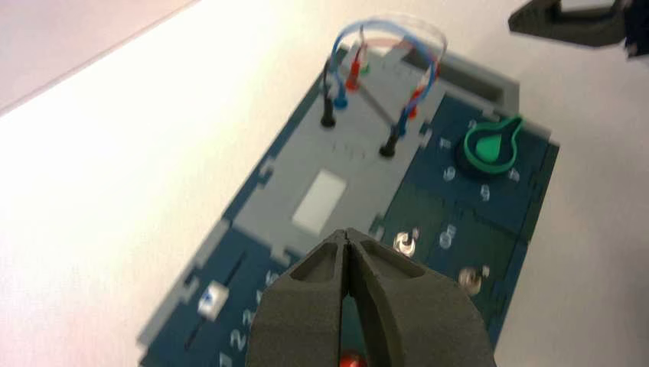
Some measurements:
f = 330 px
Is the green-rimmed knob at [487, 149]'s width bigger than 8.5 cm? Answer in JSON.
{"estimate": false}
